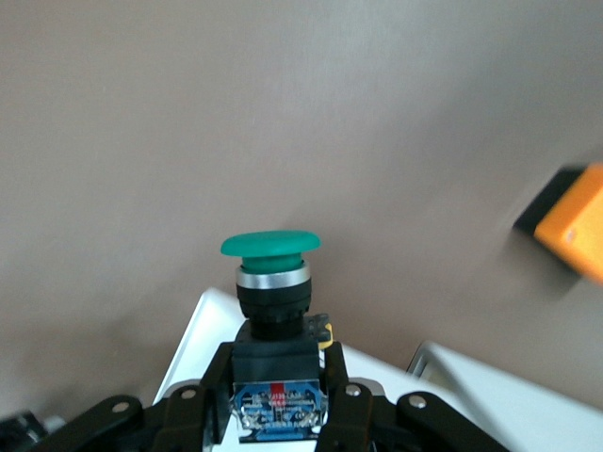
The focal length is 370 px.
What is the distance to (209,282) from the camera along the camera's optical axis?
0.335 meters

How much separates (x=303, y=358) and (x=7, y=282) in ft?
1.092

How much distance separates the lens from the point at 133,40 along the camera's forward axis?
30.0 cm

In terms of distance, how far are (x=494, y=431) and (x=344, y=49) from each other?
306 millimetres

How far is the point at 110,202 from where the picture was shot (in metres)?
0.321

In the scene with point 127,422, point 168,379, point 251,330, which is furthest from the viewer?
point 168,379

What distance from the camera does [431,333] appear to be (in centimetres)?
34.9

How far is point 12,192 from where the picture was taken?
1.037 feet

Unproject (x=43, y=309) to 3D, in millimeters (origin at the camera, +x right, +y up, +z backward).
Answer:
(-240, -76, -333)

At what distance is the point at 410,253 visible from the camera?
1.104ft

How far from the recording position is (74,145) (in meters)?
0.312

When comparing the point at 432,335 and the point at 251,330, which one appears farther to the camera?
the point at 432,335

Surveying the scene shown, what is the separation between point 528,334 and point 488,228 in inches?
4.53

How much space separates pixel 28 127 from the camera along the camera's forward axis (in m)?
0.309

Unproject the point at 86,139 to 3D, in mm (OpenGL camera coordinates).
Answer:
(-188, 76, -312)

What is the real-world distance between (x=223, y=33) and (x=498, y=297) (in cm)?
34.2

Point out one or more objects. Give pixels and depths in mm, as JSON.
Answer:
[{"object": "button", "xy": [270, 283], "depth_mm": 135}]

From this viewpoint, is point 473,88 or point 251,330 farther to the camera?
point 473,88
